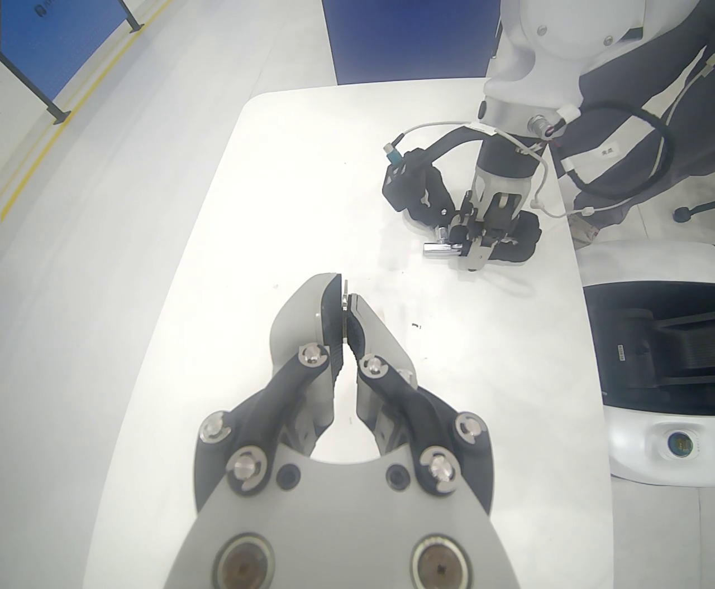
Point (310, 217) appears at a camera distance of 0.44 m.
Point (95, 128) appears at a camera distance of 1.94 m.
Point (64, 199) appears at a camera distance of 1.66 m.
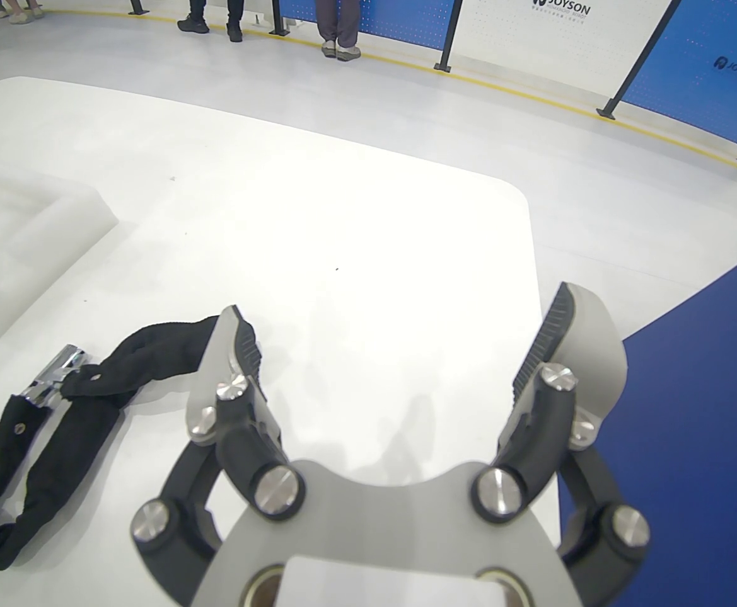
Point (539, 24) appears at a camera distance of 1.99 m.
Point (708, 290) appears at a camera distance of 0.33 m.
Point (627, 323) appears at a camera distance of 1.14 m.
